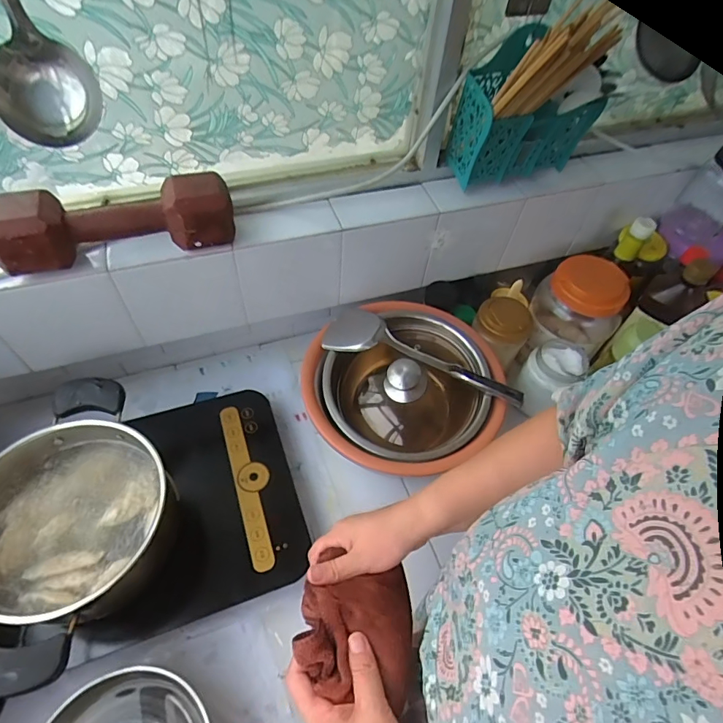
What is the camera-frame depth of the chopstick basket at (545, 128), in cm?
62.9
